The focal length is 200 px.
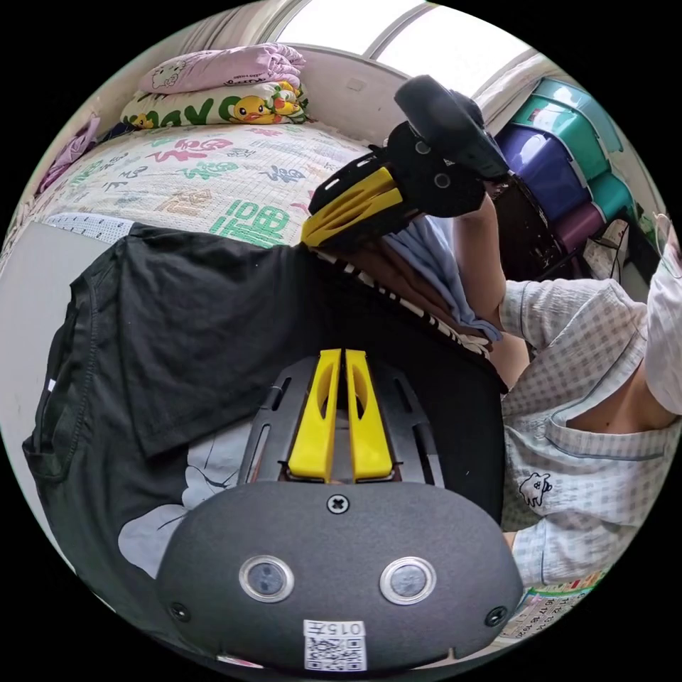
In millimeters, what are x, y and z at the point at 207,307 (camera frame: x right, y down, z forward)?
(-110, -31, 136)

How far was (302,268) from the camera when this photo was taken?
0.18m

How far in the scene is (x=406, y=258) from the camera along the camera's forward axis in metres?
0.20

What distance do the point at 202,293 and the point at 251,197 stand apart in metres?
0.20

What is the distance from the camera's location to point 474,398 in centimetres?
22.4

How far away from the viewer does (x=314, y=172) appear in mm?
334

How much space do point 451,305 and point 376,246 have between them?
0.12 meters

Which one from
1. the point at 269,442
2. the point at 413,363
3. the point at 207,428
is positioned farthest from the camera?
the point at 413,363

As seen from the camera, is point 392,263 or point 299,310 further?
point 392,263

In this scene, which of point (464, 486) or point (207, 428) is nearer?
point (207, 428)

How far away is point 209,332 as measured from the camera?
0.13m

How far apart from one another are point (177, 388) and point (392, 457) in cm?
14.0

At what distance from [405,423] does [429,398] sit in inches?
5.36

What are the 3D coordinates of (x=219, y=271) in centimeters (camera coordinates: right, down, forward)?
(-11.0, -6.6, 14.9)

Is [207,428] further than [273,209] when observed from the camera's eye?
No

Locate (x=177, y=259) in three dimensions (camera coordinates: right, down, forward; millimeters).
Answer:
(-154, -81, 135)

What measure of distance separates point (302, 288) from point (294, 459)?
0.14 m

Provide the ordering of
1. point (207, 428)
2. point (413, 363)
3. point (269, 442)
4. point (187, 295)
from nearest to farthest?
point (269, 442)
point (207, 428)
point (187, 295)
point (413, 363)

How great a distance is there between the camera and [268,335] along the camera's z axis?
14.8cm

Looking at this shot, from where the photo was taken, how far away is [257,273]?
158mm

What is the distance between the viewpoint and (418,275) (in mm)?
215

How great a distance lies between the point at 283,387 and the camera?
92mm

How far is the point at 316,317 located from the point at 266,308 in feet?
0.14
